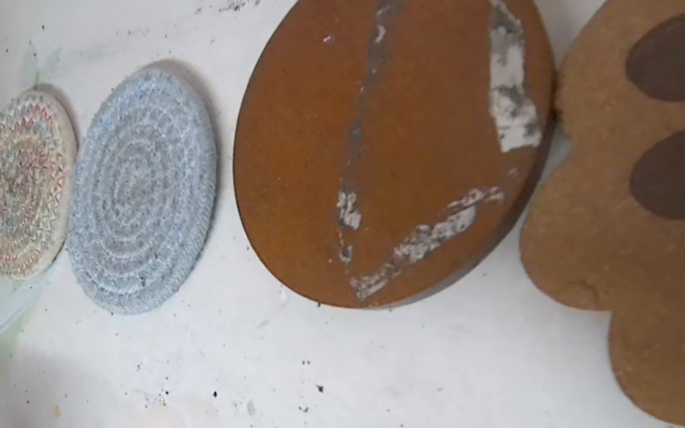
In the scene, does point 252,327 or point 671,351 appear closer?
point 671,351

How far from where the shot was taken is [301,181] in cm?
19.5

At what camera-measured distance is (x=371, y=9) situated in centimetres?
19.4

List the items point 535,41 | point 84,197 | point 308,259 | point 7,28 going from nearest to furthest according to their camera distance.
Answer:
1. point 535,41
2. point 308,259
3. point 84,197
4. point 7,28

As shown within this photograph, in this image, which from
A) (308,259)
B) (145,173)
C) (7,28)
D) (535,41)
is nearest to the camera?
(535,41)

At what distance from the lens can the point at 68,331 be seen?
26.6 centimetres

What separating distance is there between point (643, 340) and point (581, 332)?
0.01 m

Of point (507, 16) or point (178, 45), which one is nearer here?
point (507, 16)

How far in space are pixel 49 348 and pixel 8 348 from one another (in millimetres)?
48

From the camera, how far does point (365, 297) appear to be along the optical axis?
174mm

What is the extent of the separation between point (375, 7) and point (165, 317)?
142 millimetres

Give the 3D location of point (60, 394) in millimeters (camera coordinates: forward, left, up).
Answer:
(262, 155, -91)

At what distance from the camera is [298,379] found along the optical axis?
192mm

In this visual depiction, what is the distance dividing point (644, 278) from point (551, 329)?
2.5cm

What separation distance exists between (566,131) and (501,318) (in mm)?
49

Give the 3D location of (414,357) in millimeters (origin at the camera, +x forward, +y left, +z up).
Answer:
(174, -22, -44)

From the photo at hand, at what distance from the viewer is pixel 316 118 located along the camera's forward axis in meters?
0.20

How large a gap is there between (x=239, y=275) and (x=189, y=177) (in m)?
0.05

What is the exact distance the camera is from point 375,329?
18.2cm

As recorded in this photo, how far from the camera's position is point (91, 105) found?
288mm

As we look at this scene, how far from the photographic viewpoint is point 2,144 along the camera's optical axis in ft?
1.07

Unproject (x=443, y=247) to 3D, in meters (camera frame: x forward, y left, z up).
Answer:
(0.166, -0.028, -0.011)

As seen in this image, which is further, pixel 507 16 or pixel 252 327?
pixel 252 327
